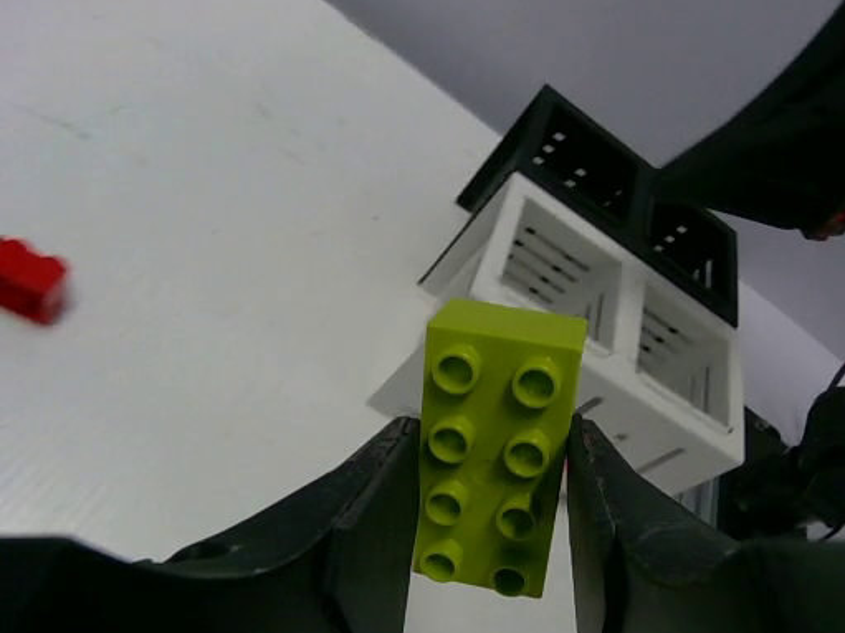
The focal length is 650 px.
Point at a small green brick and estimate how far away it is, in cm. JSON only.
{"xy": [501, 374], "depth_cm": 13.1}
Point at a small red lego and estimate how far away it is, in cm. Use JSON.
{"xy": [30, 278], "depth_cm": 29.8}
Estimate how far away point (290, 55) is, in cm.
51.3
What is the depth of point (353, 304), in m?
0.434
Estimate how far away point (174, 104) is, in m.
0.427
